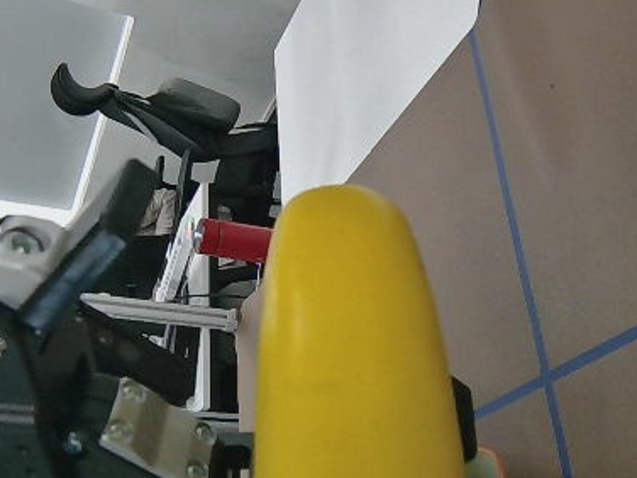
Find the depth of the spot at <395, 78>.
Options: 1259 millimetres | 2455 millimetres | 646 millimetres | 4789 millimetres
1259 millimetres
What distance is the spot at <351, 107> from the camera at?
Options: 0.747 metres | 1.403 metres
1.403 metres
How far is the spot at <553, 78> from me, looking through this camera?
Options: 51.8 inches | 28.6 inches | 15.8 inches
28.6 inches
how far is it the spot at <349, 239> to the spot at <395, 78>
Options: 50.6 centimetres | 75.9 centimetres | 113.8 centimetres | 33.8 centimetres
113.8 centimetres
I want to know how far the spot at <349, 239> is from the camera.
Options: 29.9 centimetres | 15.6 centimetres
15.6 centimetres
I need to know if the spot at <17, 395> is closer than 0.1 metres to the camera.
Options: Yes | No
No
